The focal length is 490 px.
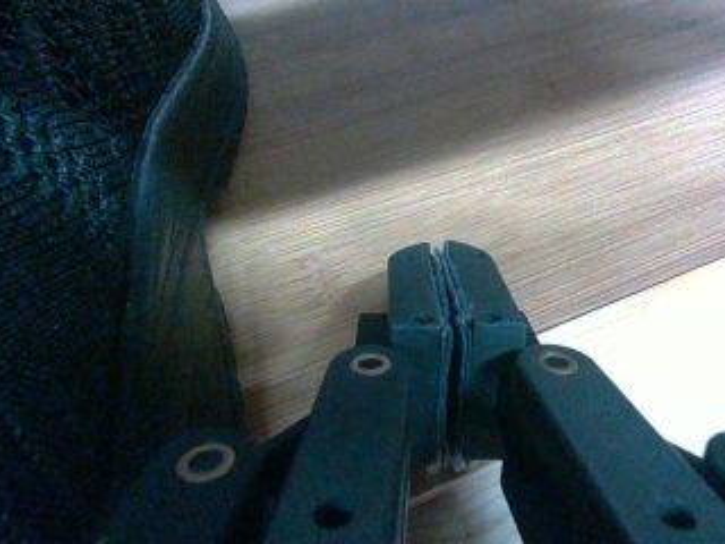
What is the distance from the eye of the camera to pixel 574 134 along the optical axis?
0.14 meters

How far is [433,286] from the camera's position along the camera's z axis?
8.5cm

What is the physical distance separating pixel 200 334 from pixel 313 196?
2.29 inches

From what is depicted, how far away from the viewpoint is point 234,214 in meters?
0.14

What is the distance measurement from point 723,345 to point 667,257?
2.4 centimetres

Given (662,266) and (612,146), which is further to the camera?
(612,146)

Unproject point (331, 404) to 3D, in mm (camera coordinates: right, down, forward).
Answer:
(-4, 17, 63)

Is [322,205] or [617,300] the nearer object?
[617,300]

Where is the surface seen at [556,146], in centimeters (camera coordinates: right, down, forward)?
(5.7, -3.7, 14.1)

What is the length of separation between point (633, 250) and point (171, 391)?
0.11 meters

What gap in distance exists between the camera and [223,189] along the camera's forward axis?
0.459 feet

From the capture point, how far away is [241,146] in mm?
149

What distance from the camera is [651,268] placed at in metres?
0.12

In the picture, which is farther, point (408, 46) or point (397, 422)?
point (408, 46)

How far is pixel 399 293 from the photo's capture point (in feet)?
0.28

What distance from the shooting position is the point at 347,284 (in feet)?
0.40

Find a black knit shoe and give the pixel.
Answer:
(32, 248)

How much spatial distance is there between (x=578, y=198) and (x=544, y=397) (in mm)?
85
